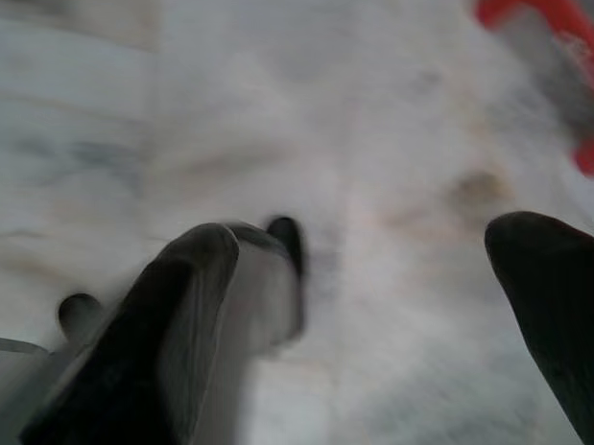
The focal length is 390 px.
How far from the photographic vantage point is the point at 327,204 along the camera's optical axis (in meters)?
0.624

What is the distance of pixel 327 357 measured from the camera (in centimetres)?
64.5

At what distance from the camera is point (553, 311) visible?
0.244ft

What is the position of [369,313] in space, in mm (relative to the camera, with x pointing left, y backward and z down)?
(-122, -640, 151)

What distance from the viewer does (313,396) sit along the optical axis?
2.095ft

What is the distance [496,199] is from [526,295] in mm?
599

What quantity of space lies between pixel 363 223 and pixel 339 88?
219 millimetres

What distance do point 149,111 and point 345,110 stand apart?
1.037 ft

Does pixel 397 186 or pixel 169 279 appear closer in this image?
pixel 169 279

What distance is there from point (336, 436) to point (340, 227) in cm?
34.9

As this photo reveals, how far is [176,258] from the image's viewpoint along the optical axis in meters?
0.075

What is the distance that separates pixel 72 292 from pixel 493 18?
31.36 inches

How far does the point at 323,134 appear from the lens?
612mm

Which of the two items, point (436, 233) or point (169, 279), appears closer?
point (169, 279)

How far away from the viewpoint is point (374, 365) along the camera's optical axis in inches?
25.01

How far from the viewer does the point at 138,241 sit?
2.054 ft

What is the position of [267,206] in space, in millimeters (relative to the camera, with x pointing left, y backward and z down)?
(48, -624, -25)

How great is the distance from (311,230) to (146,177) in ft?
0.916

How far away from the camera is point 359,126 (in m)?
0.609

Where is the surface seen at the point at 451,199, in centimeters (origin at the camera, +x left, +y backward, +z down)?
(-24.9, -61.6, -3.8)
